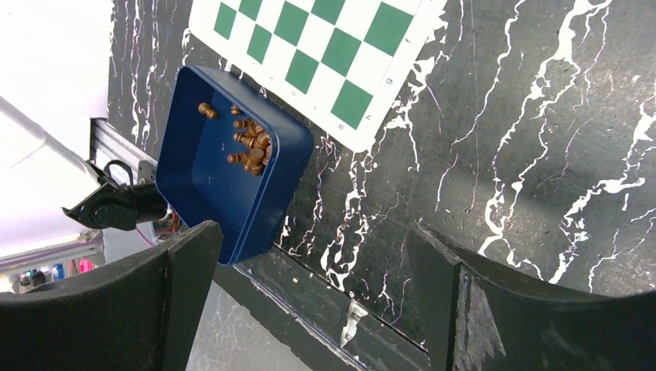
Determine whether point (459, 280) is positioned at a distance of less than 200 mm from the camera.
Yes.

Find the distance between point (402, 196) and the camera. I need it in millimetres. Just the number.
311

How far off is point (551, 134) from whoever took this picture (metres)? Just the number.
0.237

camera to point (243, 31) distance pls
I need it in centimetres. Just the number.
40.5

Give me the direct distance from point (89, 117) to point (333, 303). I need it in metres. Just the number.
0.656

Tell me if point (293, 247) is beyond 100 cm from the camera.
No.

